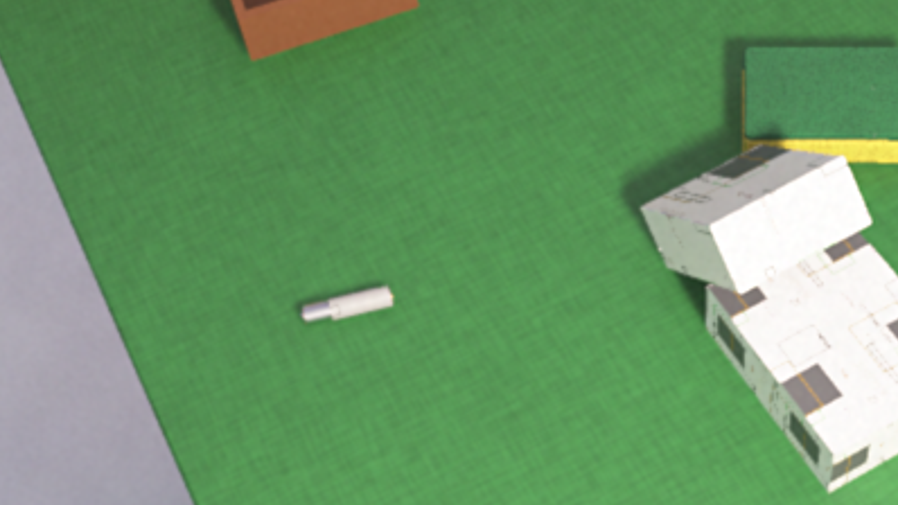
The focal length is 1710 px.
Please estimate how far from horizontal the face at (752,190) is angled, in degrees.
45
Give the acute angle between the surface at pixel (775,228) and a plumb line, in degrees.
46
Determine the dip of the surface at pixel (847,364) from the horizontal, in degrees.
0
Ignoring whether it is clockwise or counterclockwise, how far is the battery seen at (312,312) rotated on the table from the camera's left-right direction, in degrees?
12
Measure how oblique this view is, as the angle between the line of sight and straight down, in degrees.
33
